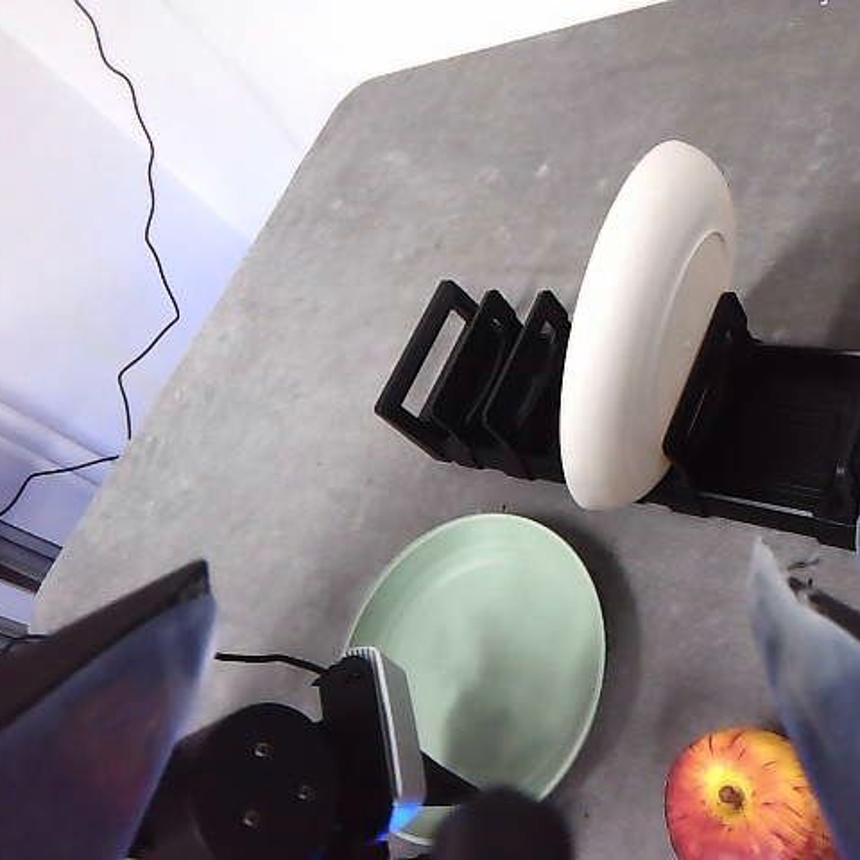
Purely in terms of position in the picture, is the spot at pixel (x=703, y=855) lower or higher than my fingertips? Lower.
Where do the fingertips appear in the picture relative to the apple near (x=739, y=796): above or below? Above.
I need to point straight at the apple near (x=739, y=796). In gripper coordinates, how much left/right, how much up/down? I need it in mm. 109 right, 205 down
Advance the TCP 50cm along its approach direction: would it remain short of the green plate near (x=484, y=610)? No.
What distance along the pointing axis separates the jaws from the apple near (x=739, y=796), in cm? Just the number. 16
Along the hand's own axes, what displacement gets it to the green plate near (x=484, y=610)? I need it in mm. 2 left, 237 down, 343 forward
